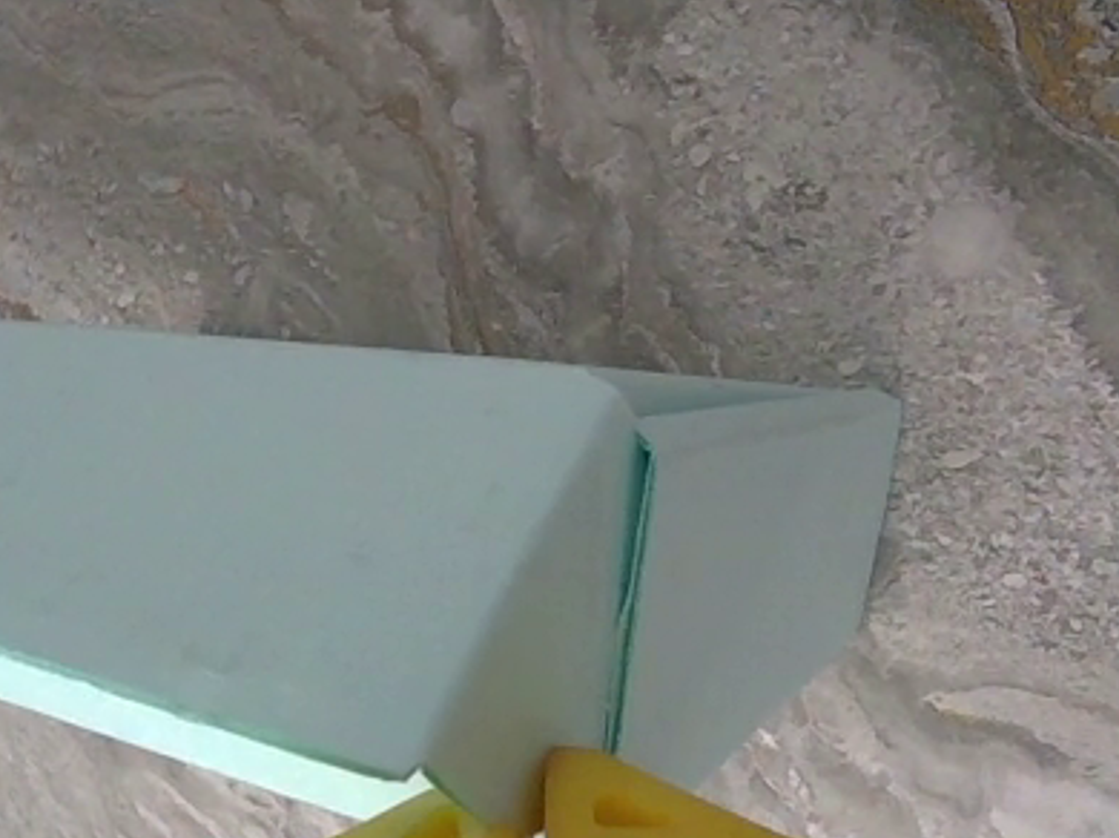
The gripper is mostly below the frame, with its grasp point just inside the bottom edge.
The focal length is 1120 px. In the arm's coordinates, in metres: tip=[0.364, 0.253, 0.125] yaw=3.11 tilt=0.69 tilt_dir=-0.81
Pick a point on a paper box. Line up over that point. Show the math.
Paper box: at (342, 578)
Where the gripper would land: (699, 722)
Gap right in the image ≈ -0.011 m
Gap up in the image ≈ 0.022 m
Image right, in the arm's axes = (cos(yaw), sin(yaw)) = (cos(3.11), sin(3.11)) = (-1.000, 0.032)
Image up, in the arm's axes = (-sin(yaw), cos(yaw)) = (-0.032, -1.000)
Move = gap right × image right + gap up × image up = -0.011 × (-1.000, 0.032) + 0.022 × (-0.032, -1.000) = (0.010, -0.022) m
Target = tip + move = (0.364, 0.253) + (0.010, -0.022) = (0.374, 0.231) m
Distance to move = √(0.010² + (-0.022)²) = 0.024 m
Lined up before moving (within 0.02 m)? 0.024 ≥ 0.02, so no
